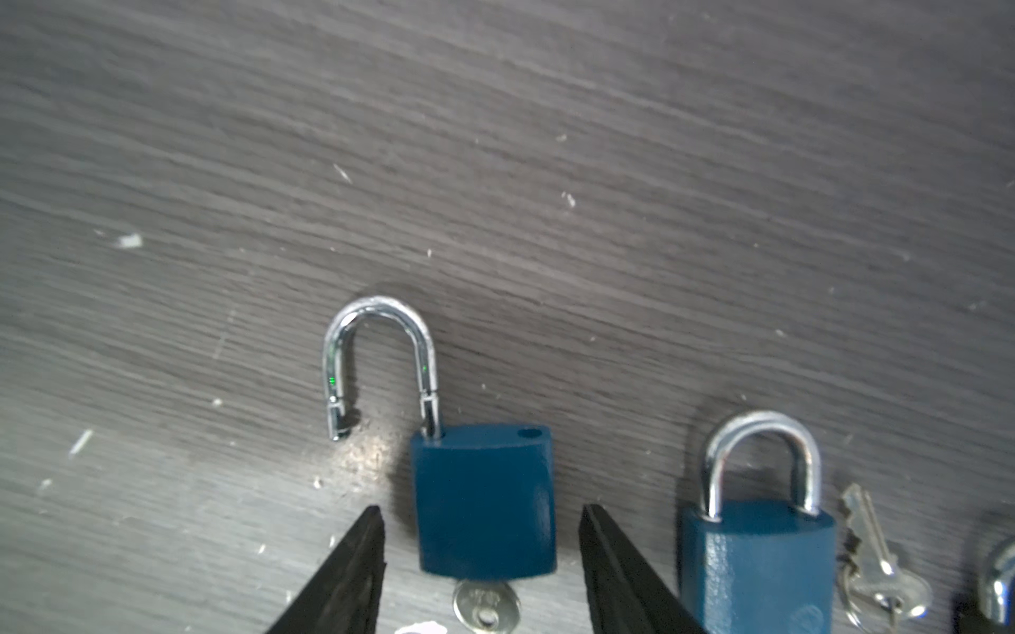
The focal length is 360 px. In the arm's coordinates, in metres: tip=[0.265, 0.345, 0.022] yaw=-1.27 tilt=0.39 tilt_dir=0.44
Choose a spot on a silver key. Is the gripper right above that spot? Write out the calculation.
Silver key: at (487, 604)
Going straight down, the gripper lands at: (481, 524)
Gap right in the image ≈ 0.001 m
Gap up in the image ≈ -0.031 m
Image right, in the arm's axes = (cos(yaw), sin(yaw)) = (cos(-1.27), sin(-1.27)) = (0.296, -0.955)
Image up, in the arm's axes = (-sin(yaw), cos(yaw)) = (0.955, 0.296)
Move = gap right × image right + gap up × image up = 0.001 × (0.296, -0.955) + (-0.031) × (0.955, 0.296) = (-0.029, -0.010) m
Target = tip + move = (0.265, 0.345) + (-0.029, -0.010) = (0.236, 0.335) m
Distance to move = √((-0.029)² + (-0.010)²) = 0.031 m
Lined up (within 0.02 m)? 0.031 ≥ 0.02, so no
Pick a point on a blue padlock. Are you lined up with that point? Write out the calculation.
Blue padlock: at (482, 500)
Going straight down, the gripper lands at: (481, 524)
Gap right in the image ≈ 0.001 m
Gap up in the image ≈ 0.009 m
Image right, in the arm's axes = (cos(yaw), sin(yaw)) = (cos(-1.27), sin(-1.27)) = (0.296, -0.955)
Image up, in the arm's axes = (-sin(yaw), cos(yaw)) = (0.955, 0.296)
Move = gap right × image right + gap up × image up = 0.001 × (0.296, -0.955) + 0.009 × (0.955, 0.296) = (0.009, 0.002) m
Target = tip + move = (0.265, 0.345) + (0.009, 0.002) = (0.274, 0.347) m
Distance to move = √(0.009² + 0.002²) = 0.009 m
Lined up (within 0.02 m)? 0.009 < 0.02, so yes
